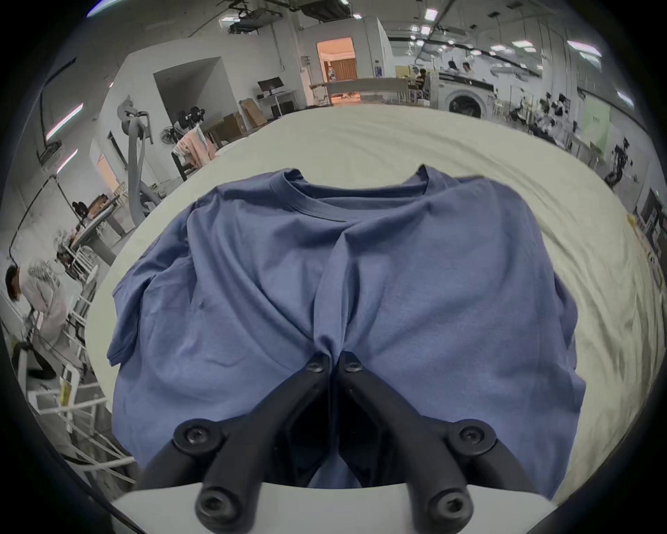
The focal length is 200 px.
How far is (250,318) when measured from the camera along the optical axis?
0.567ft

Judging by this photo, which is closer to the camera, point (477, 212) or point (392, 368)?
point (392, 368)

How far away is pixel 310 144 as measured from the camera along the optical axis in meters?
0.361

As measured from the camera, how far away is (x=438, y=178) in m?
0.195

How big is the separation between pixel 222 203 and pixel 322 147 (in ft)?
0.705

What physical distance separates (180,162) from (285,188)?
182.1 cm

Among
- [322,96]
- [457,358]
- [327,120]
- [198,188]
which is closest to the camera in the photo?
[457,358]

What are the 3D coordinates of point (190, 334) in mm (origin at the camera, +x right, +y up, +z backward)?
(-156, -72, -170)

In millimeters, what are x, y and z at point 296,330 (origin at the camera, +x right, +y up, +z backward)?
(-33, -55, -164)

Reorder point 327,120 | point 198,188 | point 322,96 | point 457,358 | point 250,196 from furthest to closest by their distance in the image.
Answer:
point 322,96
point 327,120
point 198,188
point 250,196
point 457,358

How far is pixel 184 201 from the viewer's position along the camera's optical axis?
0.292m

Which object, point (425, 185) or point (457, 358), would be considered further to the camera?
point (425, 185)

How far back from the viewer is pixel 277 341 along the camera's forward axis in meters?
0.163

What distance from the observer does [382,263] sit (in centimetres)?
18.0

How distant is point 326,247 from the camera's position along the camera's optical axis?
202mm

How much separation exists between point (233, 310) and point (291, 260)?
0.078m

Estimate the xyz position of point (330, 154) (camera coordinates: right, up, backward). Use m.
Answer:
(-0.006, 0.197, -0.307)

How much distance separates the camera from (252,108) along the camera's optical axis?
11.942 feet

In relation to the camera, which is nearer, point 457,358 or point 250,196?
point 457,358

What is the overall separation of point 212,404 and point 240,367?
0.051 metres

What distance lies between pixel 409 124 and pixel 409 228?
1.402ft

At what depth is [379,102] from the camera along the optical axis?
4106 millimetres

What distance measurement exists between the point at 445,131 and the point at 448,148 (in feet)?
0.517
